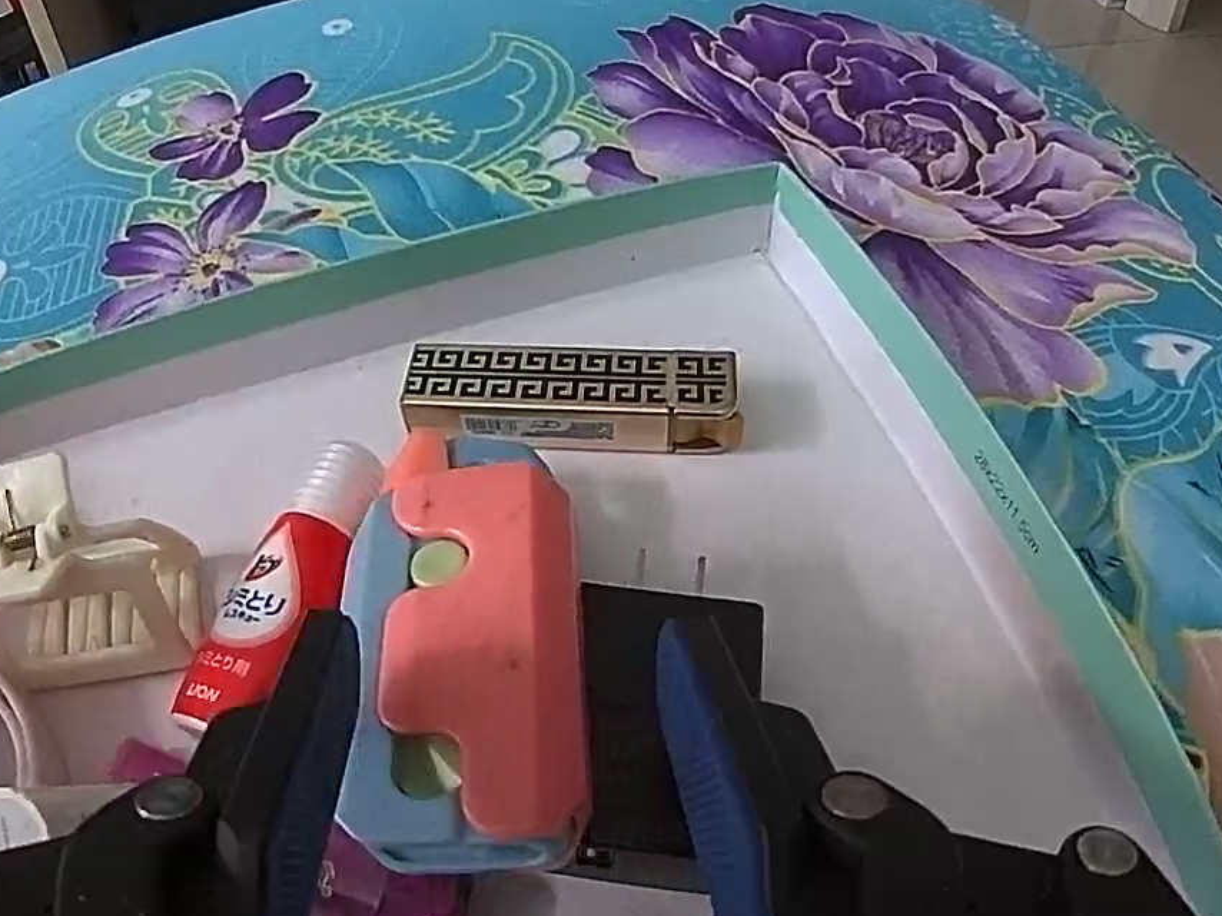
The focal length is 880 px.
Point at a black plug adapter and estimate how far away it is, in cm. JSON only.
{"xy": [630, 713], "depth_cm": 14.4}
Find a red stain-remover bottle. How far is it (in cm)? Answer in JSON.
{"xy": [256, 614], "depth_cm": 17.1}
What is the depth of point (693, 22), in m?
0.33
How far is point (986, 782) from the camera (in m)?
0.15
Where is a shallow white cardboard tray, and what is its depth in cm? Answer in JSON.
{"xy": [879, 342], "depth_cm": 20.6}
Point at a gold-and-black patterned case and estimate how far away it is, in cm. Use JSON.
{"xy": [571, 392], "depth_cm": 20.7}
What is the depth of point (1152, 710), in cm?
12.6
